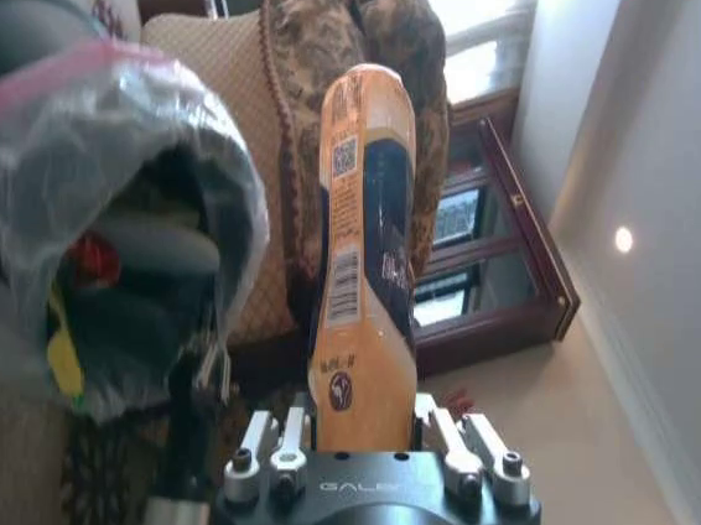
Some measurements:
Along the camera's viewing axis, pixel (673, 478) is 2.5 m out.
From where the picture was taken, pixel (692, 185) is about 2.1 m away.
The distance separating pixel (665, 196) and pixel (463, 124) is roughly 1.6 m.
